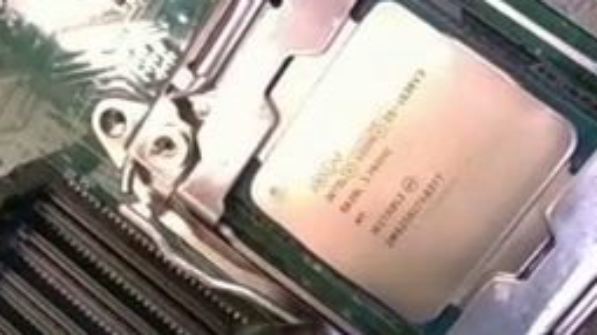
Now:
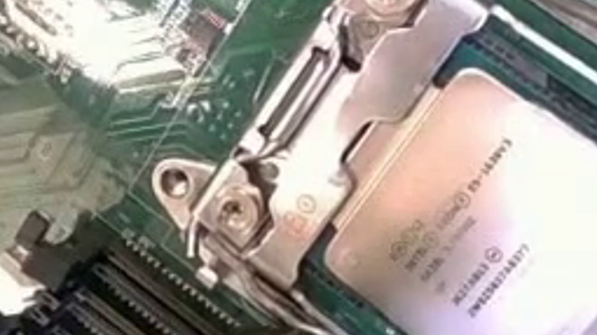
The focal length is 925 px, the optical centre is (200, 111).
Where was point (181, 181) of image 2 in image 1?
[119, 121]
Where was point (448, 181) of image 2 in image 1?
[365, 113]
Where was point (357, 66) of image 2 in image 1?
[279, 2]
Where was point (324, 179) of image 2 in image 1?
[249, 113]
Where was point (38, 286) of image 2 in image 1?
out of view
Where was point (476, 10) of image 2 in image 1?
out of view
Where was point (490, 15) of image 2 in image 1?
out of view
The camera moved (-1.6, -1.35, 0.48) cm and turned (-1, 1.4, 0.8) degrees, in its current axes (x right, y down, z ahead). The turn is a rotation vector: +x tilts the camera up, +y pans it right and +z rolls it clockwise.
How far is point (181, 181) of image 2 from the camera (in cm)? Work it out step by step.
Match in image 1: (119, 121)
Lens distortion: small
Corrected for the turn = (119, 121) rotated by (1, -1.4, -0.8) degrees = (96, 106)
Shift in x = 96 - 181 = -85 px
Pixels from centre = 96 - 200 = -104 px
Depth = (focal length * move right - pixels from centre * move ahead) / shift = (925 * (-1.6) - (-104) * 0.48) / (-85) = (-1480 - (-49.92)) / (-85) = -1430.08 / (-85) = 16.8 cm
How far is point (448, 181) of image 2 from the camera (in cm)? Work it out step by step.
Match in image 1: (365, 113)
Lens distortion: small
Corrected for the turn = (365, 113) rotated by (1, -1.4, -0.8) degrees = (342, 95)
Shift in x = 342 - 448 = -106 px
Pixels from centre = 342 - 200 = 142 px
Depth = (focal length * move right - pixels from centre * move ahead) / shift = (925 * (-1.6) - 142 * 0.48) / (-106) = (-1480 - 68.16) / (-106) = -1548.16 / (-106) = 14.6 cm
